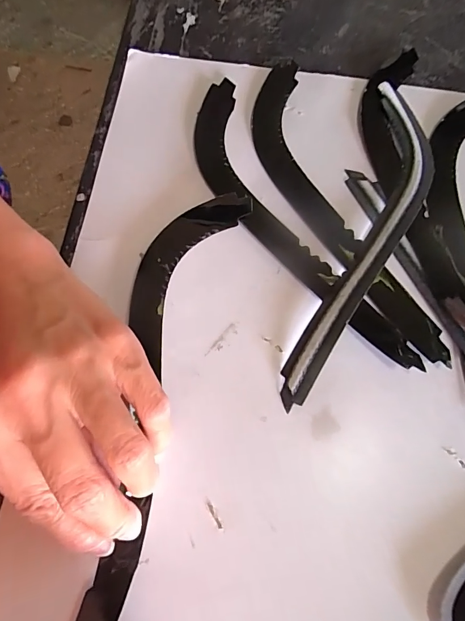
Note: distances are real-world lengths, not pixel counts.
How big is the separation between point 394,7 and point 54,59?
4.503 ft

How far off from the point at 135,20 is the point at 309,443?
0.298 metres

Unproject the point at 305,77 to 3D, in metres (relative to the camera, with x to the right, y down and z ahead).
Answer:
(0.048, -0.153, 0.246)

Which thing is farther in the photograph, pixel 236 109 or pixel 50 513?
pixel 236 109

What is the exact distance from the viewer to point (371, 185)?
0.223 meters

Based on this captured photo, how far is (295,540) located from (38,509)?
0.372 ft

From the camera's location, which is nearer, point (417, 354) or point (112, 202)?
point (417, 354)

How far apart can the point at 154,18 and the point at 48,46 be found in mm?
1373

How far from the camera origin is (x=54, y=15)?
1324 mm

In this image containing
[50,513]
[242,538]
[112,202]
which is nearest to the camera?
[50,513]

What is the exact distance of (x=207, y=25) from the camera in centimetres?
26.1

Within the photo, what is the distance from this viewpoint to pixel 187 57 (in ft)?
0.822

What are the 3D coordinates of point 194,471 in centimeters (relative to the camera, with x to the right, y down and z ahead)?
(-1.8, 7.8, 18.3)

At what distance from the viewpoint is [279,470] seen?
18.4cm

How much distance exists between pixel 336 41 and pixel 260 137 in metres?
0.096

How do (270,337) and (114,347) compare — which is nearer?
(114,347)

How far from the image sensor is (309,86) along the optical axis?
245mm

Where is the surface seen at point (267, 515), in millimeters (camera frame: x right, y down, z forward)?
(17, 97, 179)

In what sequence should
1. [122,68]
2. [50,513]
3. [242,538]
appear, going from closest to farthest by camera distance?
1. [50,513]
2. [242,538]
3. [122,68]

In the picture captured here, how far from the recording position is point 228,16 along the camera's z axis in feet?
0.861

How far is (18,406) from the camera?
0.130 m

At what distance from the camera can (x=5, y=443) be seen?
0.134m

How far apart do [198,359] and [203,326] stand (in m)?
0.018
